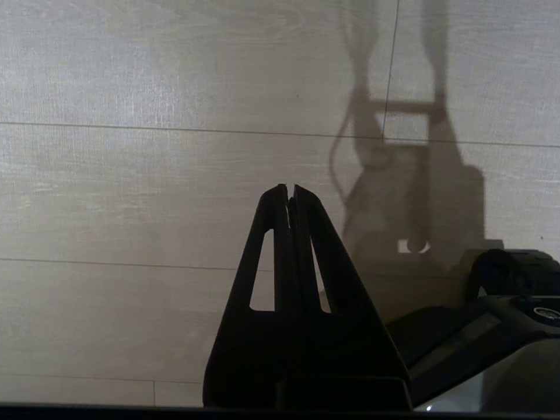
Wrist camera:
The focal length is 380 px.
### How far does the camera sit from the spot at (552, 136)? Answer in a sentence.
Along the camera's viewing axis, the spot at (552, 136) is 53.8 centimetres out.

### Which is farther from the spot the photo was taken from, the spot at (90, 244) or the spot at (540, 283)? Answer in a sentence.
Of the pair the spot at (90, 244) and the spot at (540, 283), the one farther out is the spot at (90, 244).

### how far is it the spot at (149, 35) to the spot at (90, 244)
Answer in a sentence.
The estimated distance from the spot at (90, 244) to the spot at (149, 35) is 30.1 centimetres.

